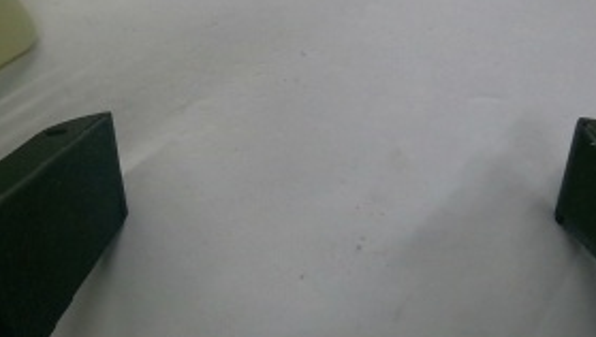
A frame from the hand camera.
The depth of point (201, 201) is 10.0cm.
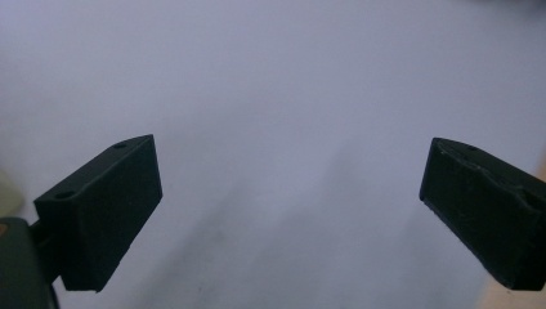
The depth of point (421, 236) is 12.5cm.
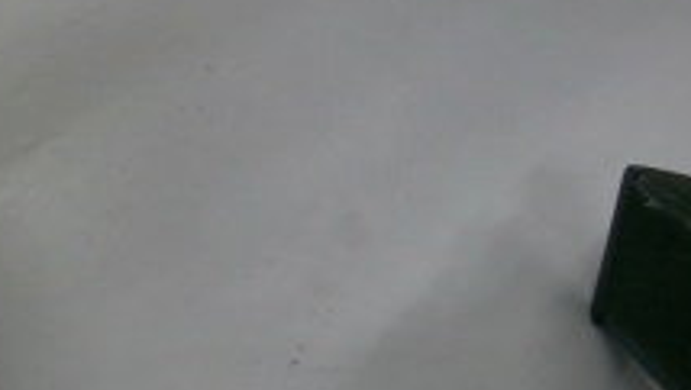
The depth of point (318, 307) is 9.9cm.
